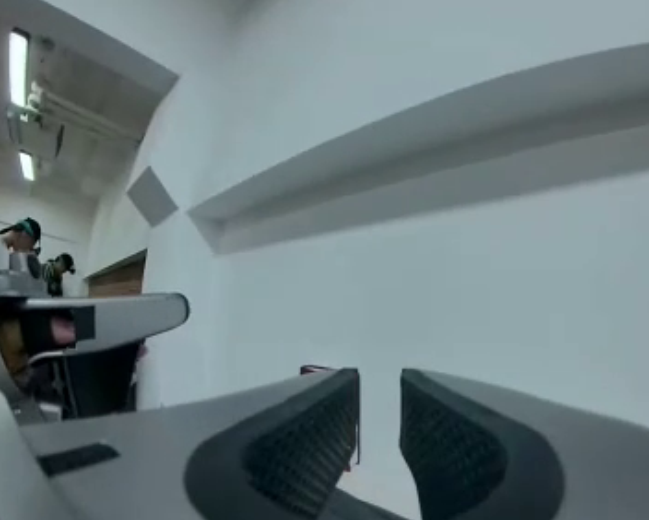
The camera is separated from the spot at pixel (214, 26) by 124.7 cm.
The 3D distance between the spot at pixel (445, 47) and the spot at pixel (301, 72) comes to 45.5 cm.
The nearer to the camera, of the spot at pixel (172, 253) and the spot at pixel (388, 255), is the spot at pixel (388, 255).
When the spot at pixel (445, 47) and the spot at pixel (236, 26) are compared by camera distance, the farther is the spot at pixel (236, 26).
